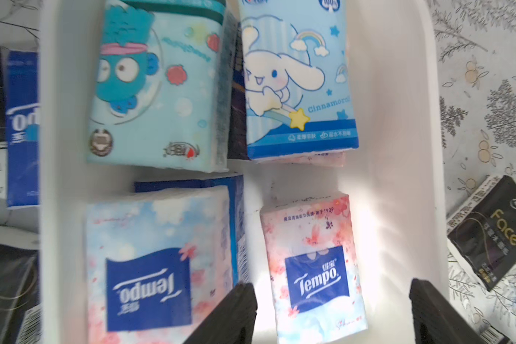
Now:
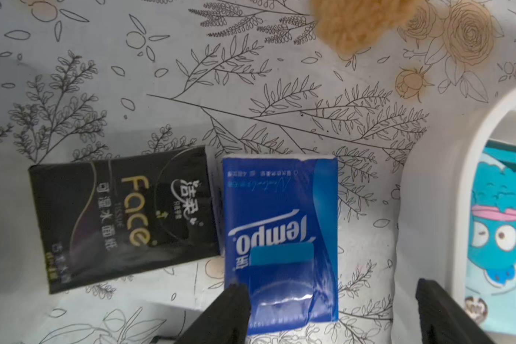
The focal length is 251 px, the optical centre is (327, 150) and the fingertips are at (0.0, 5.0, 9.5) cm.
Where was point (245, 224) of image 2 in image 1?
[22, 105]
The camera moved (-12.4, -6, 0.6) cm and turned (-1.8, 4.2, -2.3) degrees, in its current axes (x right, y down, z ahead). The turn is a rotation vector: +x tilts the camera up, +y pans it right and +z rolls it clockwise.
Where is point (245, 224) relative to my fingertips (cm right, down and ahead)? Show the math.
Same point in image 1: (22, 105)
Lens distortion: small
Without the rotation = (22, 105) rotated by (1.8, -4.2, 2.3) degrees = (-28, 78)
Shift in x = -28 − 245 = -273 px
Pixels from centre = -28 − 327 = -355 px
Depth = (focal length × move right − pixels from centre × move ahead) ÷ shift = (251 × (-12.4) − (-355) × 0.6) ÷ (-273) = (-3112.4 − (-213)) ÷ (-273) = -2899.4 ÷ (-273) = 10.6 cm
Right of the camera ≈ -3.5 cm
Down from the camera ≈ 2.9 cm
From the fingertips = (right, down, depth) − fingertips = (-3.5, 2.9, 10.6) − (0.0, 5.0, 9.5) = (-3.5, -2.1, 1.1) cm
Between the fingers? no
